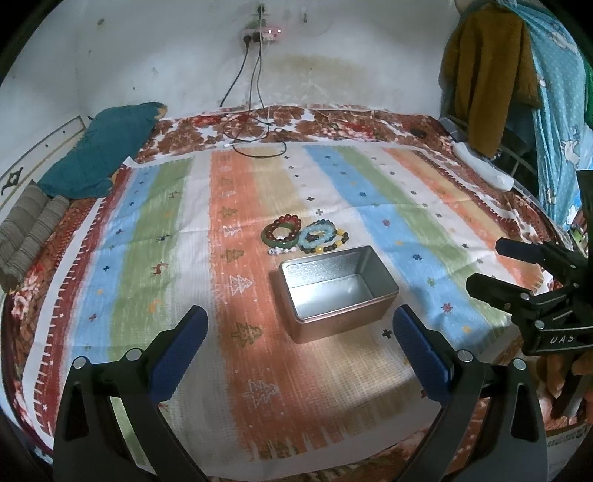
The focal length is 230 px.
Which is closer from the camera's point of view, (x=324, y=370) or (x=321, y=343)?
(x=324, y=370)

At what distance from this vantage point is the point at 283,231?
1.424 feet

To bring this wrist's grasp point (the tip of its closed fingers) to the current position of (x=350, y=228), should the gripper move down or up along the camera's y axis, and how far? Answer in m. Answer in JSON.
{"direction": "up", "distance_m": 0.068}

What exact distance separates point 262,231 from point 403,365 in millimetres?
331

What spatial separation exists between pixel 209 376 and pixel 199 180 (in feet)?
1.606

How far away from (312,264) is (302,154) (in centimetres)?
50.5

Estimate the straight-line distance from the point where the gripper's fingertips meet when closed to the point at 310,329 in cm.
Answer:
14.0

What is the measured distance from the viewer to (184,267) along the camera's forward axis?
0.349 metres

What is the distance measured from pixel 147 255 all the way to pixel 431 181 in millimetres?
853

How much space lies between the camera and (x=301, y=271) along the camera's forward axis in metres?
0.318

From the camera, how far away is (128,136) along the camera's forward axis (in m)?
0.614

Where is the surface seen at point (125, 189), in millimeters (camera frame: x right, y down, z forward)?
(-517, -164, 514)

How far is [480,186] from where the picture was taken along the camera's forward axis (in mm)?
737

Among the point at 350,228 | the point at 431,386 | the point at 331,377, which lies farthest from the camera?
the point at 350,228

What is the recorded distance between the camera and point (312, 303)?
31.8 centimetres

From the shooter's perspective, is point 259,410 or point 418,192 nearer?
point 259,410

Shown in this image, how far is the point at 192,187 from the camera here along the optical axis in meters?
0.527

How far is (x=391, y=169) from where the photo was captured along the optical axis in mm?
702

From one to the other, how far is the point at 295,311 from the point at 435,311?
24.4 cm

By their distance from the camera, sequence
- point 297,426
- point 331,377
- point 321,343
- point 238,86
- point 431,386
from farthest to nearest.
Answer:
1. point 238,86
2. point 321,343
3. point 331,377
4. point 297,426
5. point 431,386

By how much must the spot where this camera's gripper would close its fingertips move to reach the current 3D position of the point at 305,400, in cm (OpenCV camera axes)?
(0.6, 14.5, 8.9)

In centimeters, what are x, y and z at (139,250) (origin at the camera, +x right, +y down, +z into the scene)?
(-31.4, 1.2, 36.5)

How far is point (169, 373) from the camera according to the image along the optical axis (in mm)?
66

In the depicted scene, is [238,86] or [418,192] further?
[238,86]

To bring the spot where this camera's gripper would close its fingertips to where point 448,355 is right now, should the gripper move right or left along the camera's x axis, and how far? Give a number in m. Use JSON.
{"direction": "right", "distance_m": 0.055}

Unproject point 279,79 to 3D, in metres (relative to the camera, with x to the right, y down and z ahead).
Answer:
(-0.098, -0.777, 0.869)

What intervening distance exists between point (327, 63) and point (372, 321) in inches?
44.58
